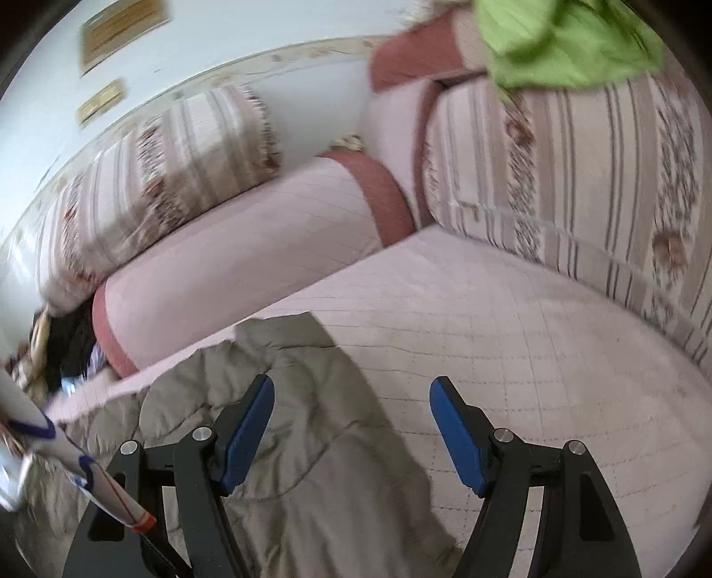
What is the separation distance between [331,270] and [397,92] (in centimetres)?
51.2

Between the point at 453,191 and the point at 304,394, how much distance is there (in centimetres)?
49.1

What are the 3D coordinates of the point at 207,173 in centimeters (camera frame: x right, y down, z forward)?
(-29.9, -26.9, 46.1)

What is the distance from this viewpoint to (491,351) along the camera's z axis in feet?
0.943

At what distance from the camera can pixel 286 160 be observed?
2.265 ft

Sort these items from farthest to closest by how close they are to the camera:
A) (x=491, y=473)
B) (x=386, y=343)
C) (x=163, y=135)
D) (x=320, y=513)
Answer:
(x=163, y=135) → (x=386, y=343) → (x=320, y=513) → (x=491, y=473)

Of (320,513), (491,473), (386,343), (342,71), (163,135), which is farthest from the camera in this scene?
(342,71)

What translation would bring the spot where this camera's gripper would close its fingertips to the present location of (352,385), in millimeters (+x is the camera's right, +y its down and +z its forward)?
(0, 28, 76)

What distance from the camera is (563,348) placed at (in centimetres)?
24.7

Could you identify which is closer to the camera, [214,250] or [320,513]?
[320,513]

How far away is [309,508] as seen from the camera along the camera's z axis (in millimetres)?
127

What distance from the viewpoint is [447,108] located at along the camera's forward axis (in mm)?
428

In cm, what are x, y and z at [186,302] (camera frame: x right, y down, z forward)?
(-33.8, -0.2, 48.4)

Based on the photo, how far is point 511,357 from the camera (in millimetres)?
270

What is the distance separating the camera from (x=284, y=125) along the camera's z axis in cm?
64.3

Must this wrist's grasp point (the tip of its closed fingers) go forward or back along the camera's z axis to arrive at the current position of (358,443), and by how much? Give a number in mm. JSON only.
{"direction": "forward", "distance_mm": 30}

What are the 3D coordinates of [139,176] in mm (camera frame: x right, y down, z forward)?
(-469, -281, 414)

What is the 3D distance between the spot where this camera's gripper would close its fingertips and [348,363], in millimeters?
104

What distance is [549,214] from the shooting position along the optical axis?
31.3 cm

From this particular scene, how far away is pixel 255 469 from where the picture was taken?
0.153 meters

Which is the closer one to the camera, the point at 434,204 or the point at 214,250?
the point at 214,250

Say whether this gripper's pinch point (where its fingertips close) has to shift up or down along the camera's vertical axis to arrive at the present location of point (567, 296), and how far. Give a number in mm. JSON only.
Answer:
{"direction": "up", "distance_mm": 46}

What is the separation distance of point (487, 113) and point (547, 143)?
133mm

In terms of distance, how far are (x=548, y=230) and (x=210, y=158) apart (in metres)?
0.632

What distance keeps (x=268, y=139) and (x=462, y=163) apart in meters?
0.398

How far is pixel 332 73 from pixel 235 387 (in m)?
0.880

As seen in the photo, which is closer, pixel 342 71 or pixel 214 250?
pixel 214 250
